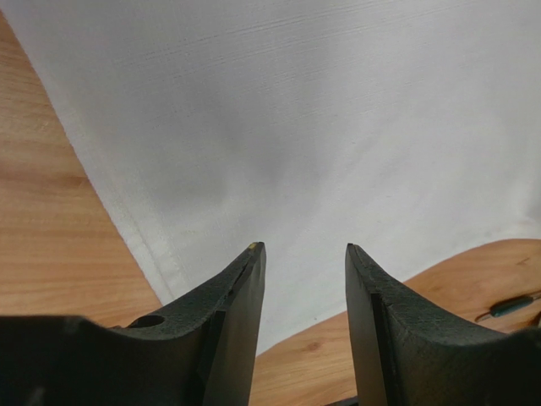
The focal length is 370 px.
the point at (468, 35) minus the point at (112, 57) depth: 46 mm
farther item, the point at (538, 163) vs the point at (144, 87): the point at (538, 163)
real distance the point at (144, 87) to the point at (468, 35): 149 mm
closer: the point at (68, 301) or the point at (532, 220): the point at (68, 301)
